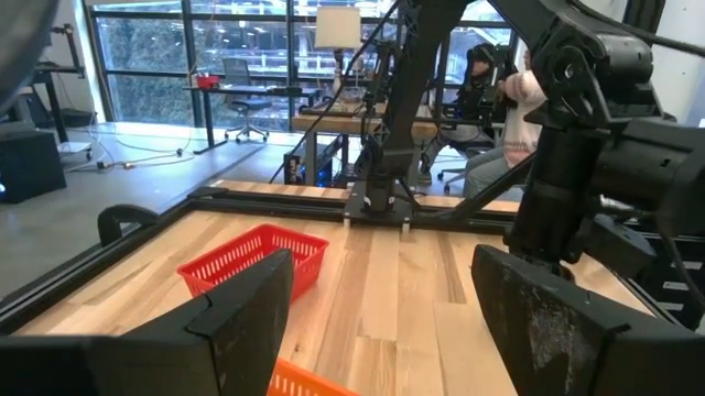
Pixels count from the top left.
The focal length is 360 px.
Is pixel (674, 296) nearer to the camera than pixel (109, 42), or the other way round? -> Pixel (674, 296) is closest.
Is pixel (581, 262) nearer to the camera than pixel (481, 92), or the other way round? -> Pixel (581, 262) is closest.
Is pixel (138, 197) nearer to the camera than pixel (177, 94), or the other way round? -> Pixel (138, 197) is closest.
